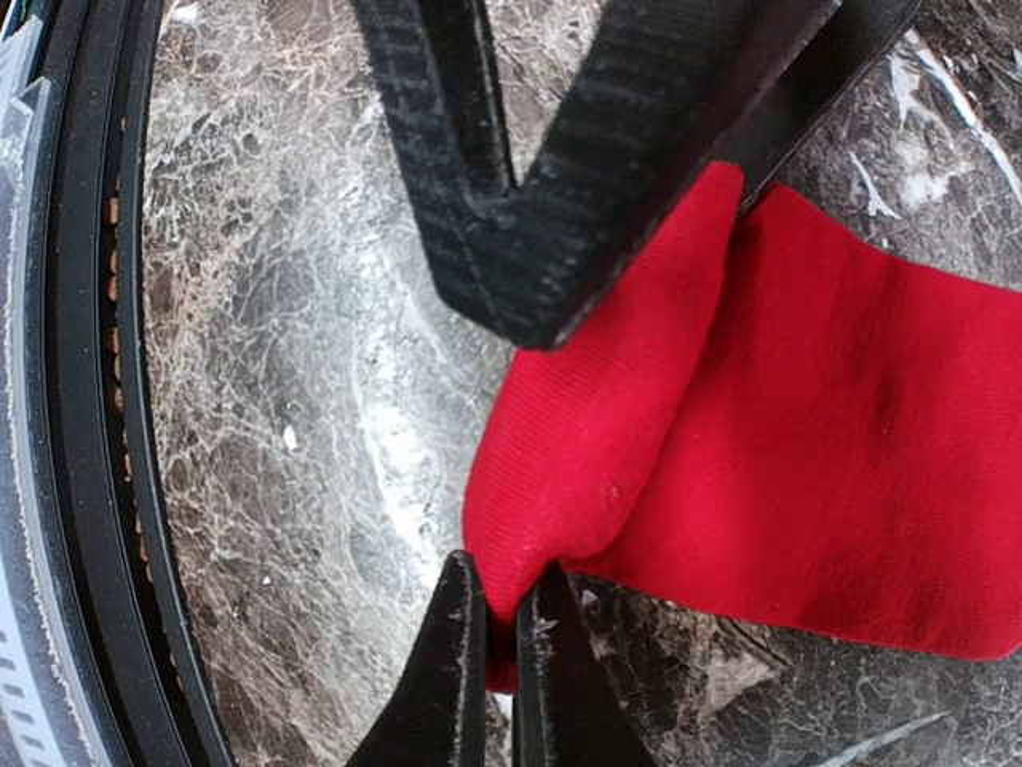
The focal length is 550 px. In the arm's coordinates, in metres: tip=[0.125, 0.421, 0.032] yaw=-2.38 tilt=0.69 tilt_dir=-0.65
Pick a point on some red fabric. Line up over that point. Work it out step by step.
Red fabric: pixel (775, 435)
Where the gripper would land: (502, 579)
Offset right in the picture ≈ 0.049 m
Offset up in the picture ≈ 0.021 m
Picture right, in the arm's axes = (cos(yaw), sin(yaw)) = (cos(-2.38), sin(-2.38)) = (-0.724, -0.690)
Picture up, in the arm's axes = (-sin(yaw), cos(yaw)) = (0.690, -0.724)
Move = offset right * picture right + offset up * picture up = 0.049 * (-0.724, -0.690) + 0.021 * (0.690, -0.724) = (-0.021, -0.049) m
Target = tip + move = (0.125, 0.421) + (-0.021, -0.049) = (0.104, 0.372) m
Length of the move = sqrt((-0.021)^2 + (-0.049)^2) = 0.053 m
Lined up before the move (within 0.02 m)? 0.053 >= 0.02, so no
